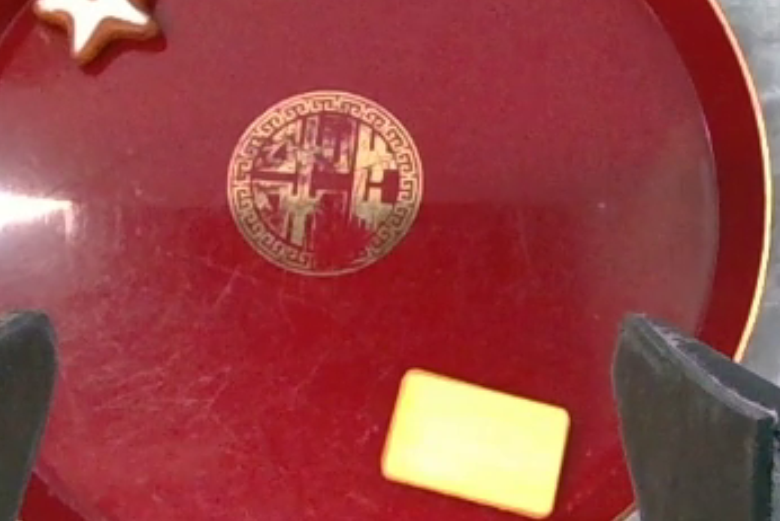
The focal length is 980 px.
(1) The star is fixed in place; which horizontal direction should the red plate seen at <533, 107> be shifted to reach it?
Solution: left
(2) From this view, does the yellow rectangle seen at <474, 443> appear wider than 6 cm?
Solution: no
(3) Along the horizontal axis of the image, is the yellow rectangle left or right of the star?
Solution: right
